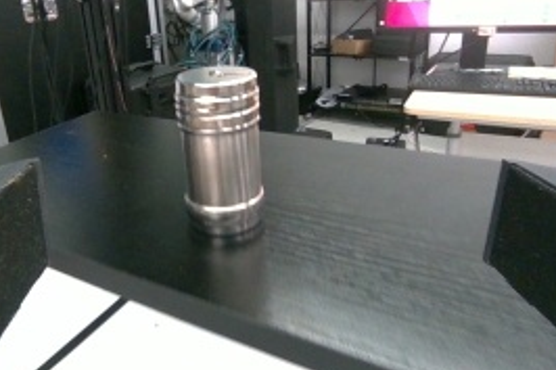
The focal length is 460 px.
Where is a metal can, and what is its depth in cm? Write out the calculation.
Position in the image: (216, 90)
Edge pixels: (185, 153), (259, 151)
Apparent size = √((259 − 185)² + (153 − 151)²) = 74 px
True size ≈ 3.6 cm
Depth = focal length × true size ÷ apparent size = 460 × 3.6 ÷ 74 = 22.4 cm
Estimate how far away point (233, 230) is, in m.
0.229
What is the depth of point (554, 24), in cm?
128.8
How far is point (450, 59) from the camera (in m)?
2.620
